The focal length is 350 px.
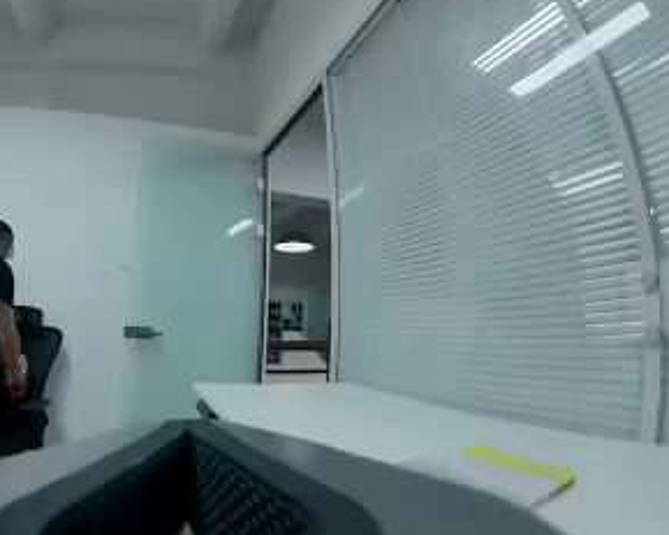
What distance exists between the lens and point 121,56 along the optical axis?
197.3 centimetres

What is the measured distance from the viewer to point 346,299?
143.7 cm

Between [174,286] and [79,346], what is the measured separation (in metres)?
0.678

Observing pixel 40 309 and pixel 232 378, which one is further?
pixel 232 378

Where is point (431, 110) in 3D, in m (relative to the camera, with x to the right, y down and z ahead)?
(0.323, -0.476, 1.099)

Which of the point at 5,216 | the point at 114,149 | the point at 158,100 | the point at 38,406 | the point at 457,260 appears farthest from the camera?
the point at 158,100

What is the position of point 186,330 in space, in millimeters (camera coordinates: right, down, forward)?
(-851, 384, 1928)

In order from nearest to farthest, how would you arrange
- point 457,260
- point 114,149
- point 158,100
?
point 457,260 → point 114,149 → point 158,100

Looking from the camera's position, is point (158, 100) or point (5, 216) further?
point (158, 100)

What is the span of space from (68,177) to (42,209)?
265 mm

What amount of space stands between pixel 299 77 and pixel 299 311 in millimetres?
1618

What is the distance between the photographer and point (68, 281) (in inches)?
62.44

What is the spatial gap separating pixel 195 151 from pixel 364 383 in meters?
1.747

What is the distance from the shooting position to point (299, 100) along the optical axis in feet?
6.026

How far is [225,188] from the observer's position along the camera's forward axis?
2.178 m

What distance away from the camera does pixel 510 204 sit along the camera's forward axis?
0.883m

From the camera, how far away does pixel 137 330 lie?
1727 mm

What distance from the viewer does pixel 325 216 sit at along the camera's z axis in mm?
2912

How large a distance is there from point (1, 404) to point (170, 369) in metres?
0.989

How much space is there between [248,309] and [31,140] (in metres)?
1.817

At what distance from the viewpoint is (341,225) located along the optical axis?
4.928 ft

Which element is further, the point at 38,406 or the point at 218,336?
the point at 218,336

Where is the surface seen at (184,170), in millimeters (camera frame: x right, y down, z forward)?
(-926, -638, 2045)
